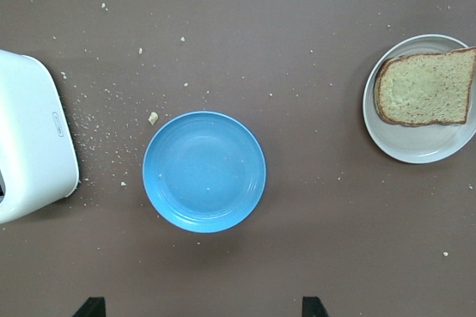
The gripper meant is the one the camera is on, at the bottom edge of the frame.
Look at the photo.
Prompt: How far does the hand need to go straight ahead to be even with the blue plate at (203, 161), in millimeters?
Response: Roughly 393 millimeters.

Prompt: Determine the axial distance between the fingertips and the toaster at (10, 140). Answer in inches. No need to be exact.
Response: Roughly 9 inches.

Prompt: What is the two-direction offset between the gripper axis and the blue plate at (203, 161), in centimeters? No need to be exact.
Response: It's 3 centimeters to the left and 5 centimeters up.

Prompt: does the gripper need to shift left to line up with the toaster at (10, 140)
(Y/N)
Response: Y

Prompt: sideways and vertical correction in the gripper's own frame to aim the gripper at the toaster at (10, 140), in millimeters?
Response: To line the gripper up with the toaster at (10, 140) in its own frame, it should move 249 millimeters to the left and 87 millimeters up.

